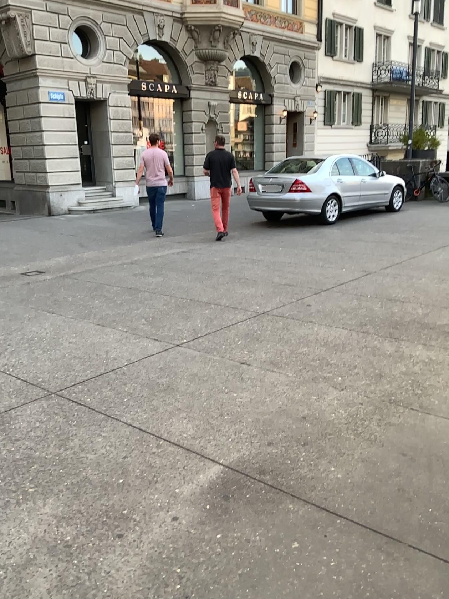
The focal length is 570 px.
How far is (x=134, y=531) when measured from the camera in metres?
2.28

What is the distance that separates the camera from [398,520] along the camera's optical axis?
2.28 meters

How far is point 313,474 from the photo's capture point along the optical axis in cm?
263

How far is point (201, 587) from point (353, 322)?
3192 millimetres

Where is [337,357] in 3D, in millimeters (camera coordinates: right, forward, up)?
(808, 4082, -411)

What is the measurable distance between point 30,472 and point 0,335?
2360 mm

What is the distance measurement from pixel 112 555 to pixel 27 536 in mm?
383

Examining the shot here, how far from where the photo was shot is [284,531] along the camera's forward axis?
7.39ft

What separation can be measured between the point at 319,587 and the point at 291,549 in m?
0.21

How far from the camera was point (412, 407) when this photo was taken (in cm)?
324

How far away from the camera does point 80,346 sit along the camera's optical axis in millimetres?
4483

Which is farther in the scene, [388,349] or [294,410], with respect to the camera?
[388,349]

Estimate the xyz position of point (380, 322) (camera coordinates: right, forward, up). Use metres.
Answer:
(1.31, 4.79, -0.19)

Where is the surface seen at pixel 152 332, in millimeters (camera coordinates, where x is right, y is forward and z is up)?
(-598, 4763, -280)

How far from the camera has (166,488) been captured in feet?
8.40

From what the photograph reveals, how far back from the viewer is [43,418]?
129 inches

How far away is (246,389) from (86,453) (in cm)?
114

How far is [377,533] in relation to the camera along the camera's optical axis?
2209mm

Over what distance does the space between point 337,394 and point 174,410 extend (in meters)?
0.99
